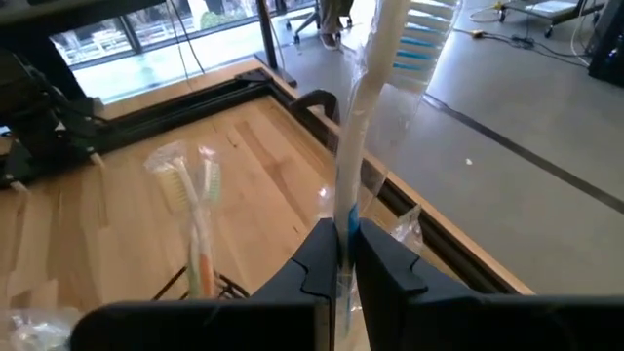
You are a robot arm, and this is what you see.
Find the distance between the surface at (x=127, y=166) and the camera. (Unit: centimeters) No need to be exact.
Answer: 48 centimeters
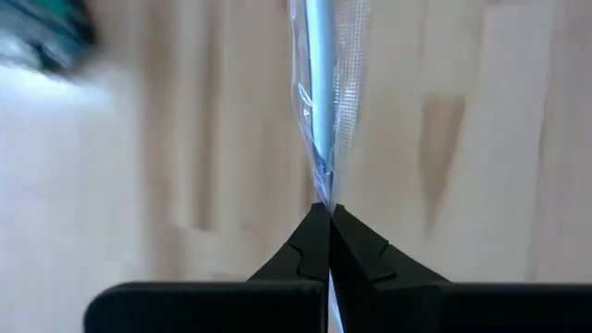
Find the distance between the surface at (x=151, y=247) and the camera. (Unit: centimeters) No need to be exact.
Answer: 31 centimeters
